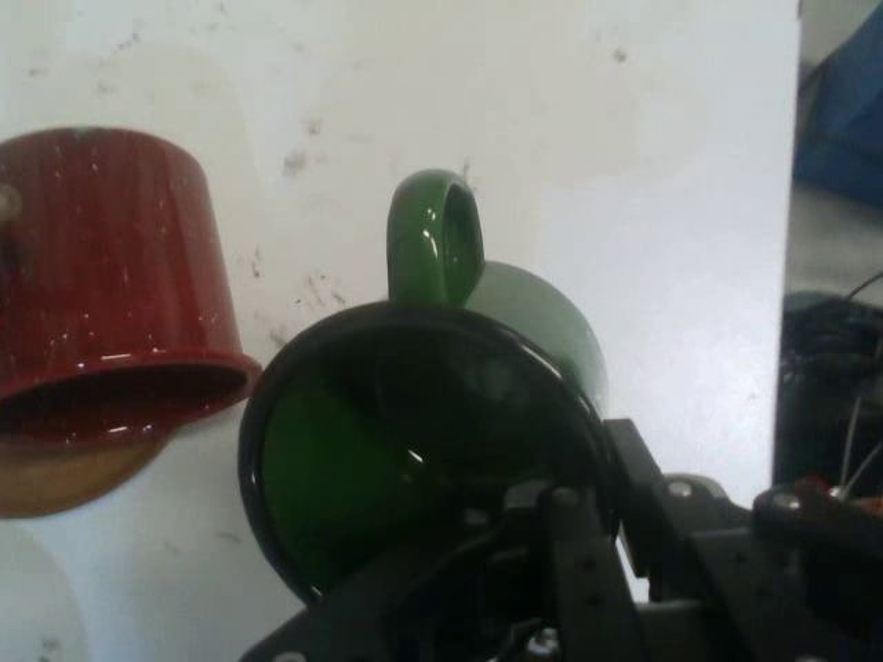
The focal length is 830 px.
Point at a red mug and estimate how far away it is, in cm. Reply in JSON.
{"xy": [104, 264], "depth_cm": 26.5}
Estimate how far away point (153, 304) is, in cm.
26.8
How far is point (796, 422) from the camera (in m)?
0.680
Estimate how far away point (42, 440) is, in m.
0.315
